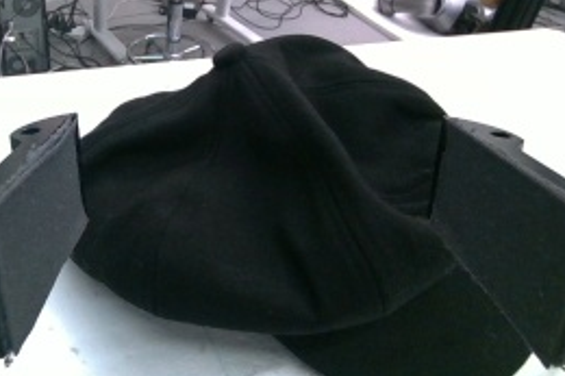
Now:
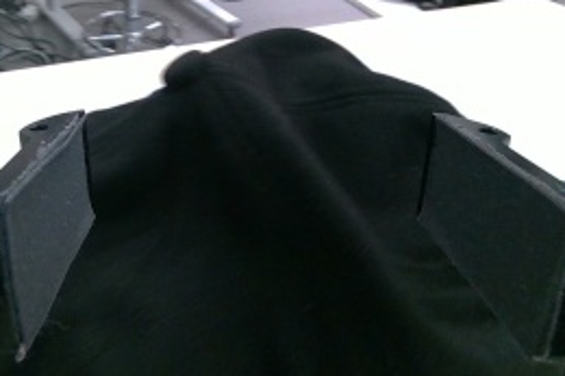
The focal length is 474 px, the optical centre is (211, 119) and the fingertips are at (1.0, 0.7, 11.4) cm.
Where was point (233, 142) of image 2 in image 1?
[256, 126]
